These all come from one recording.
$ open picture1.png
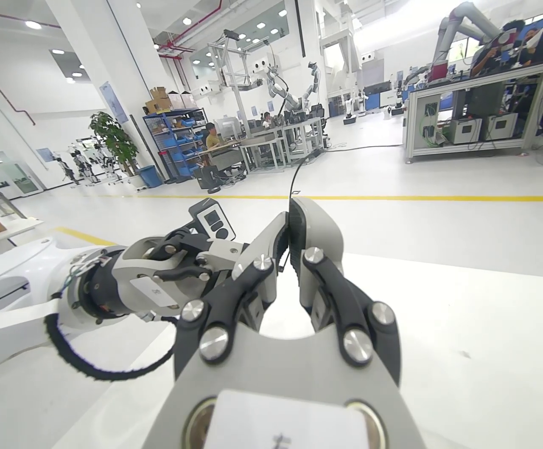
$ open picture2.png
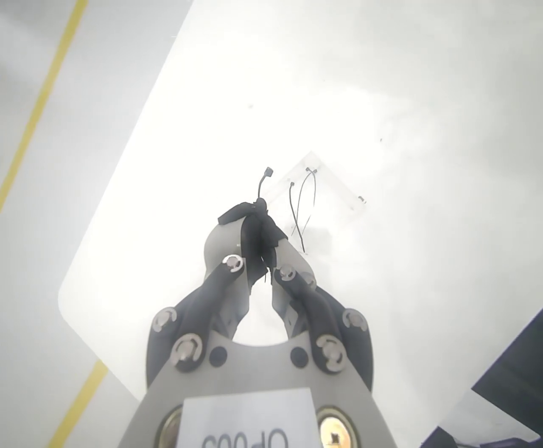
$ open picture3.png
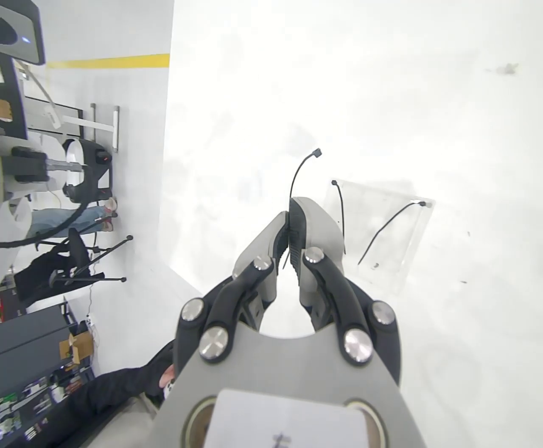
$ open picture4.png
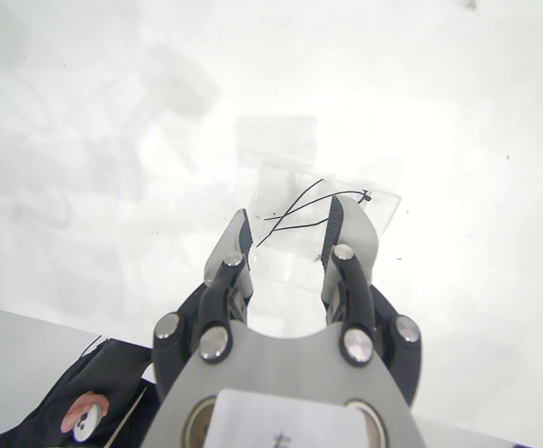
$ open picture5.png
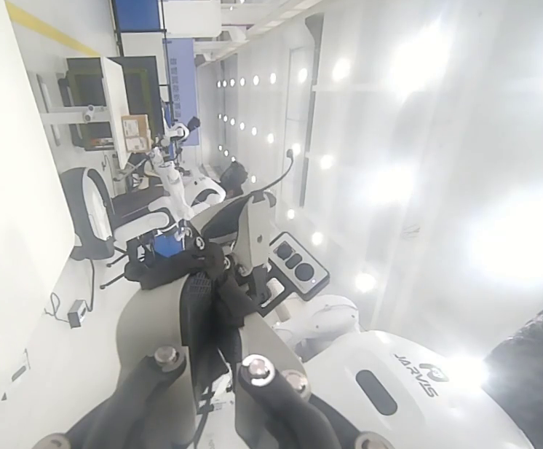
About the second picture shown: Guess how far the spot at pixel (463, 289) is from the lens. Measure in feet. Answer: 0.7 feet, roughly.
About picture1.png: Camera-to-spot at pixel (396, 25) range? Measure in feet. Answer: The camera is 15.7 feet from the spot at pixel (396, 25).
